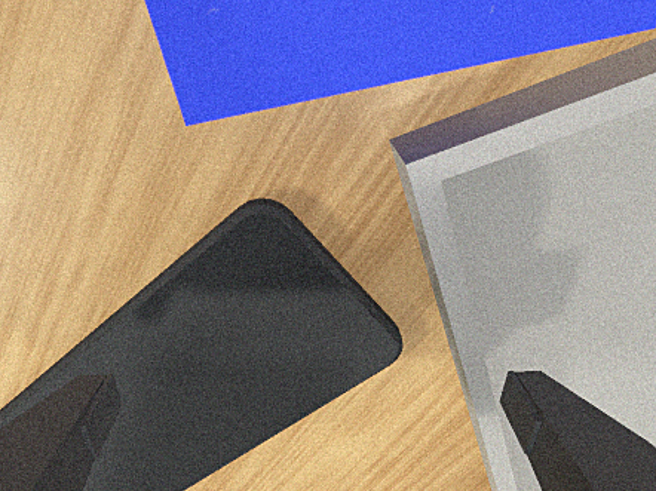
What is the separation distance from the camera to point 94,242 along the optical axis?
132mm

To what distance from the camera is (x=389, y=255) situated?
0.455 feet

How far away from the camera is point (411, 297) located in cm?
14.6

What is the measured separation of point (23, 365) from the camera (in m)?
0.151

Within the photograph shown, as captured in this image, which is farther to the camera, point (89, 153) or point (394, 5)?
point (89, 153)

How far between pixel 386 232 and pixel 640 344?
100 millimetres

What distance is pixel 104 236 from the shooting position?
131 mm

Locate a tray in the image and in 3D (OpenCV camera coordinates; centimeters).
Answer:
[621, 251], at (8.9, 0.2, 13.8)

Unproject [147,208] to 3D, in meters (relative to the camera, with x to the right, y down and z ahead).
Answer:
(-0.052, -0.011, 0.128)

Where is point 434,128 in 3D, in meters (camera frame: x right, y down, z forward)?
(0.027, -0.030, 0.117)

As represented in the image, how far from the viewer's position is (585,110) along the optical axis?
0.324 ft

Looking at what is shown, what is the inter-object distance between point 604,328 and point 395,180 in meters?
0.090

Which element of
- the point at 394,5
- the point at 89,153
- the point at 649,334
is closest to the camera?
the point at 394,5

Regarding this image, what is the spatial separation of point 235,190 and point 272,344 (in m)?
0.051

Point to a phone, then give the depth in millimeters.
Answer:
(220, 356), 143 millimeters

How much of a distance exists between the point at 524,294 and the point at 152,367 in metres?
0.123

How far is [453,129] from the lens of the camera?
0.111m

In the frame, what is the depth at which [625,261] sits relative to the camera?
14.0 cm
